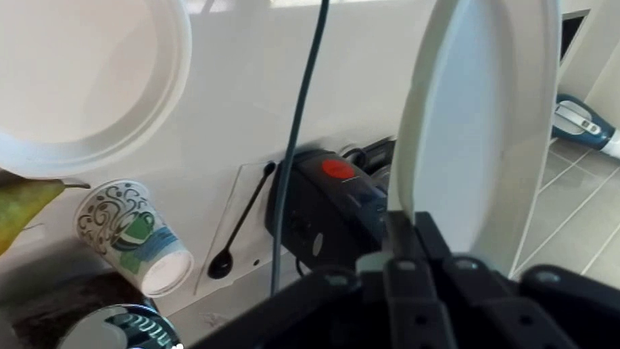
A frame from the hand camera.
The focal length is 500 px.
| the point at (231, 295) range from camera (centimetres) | 81 |
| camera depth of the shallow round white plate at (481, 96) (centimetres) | 20 |
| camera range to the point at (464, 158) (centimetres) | 21 |
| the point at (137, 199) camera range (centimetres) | 53 |
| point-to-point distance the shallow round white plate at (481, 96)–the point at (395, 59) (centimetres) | 63 |
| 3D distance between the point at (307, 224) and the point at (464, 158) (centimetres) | 53 |
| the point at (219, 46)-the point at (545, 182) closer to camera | point at (219, 46) |
